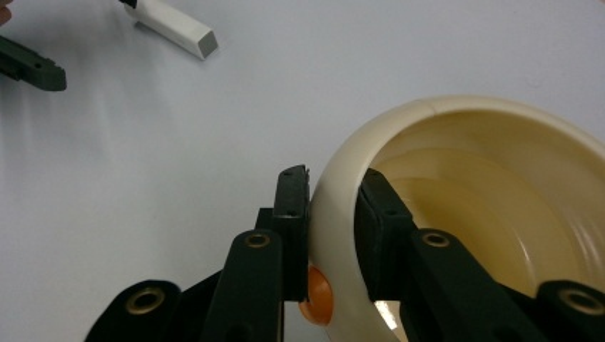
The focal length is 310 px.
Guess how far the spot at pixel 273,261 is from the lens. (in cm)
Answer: 6.2cm
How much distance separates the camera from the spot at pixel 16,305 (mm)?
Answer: 181mm
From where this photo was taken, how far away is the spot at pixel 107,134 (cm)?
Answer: 22.8cm
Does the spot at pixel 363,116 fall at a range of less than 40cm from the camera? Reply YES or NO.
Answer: YES
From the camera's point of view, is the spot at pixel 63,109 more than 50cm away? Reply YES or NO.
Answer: NO
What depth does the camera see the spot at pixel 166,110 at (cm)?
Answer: 23.3cm
